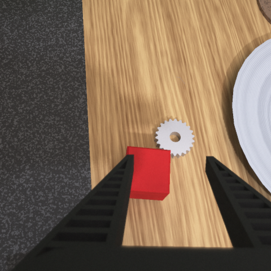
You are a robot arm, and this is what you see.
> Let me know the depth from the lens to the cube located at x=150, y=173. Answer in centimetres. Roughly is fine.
21 centimetres
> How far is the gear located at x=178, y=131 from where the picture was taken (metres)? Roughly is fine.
0.26 metres
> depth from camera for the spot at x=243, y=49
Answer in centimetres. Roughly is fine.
31 centimetres
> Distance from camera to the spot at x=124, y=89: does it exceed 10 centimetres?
yep
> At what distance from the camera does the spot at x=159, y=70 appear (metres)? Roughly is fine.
0.29 metres
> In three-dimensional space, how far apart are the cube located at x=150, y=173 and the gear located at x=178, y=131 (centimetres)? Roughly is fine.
6 centimetres
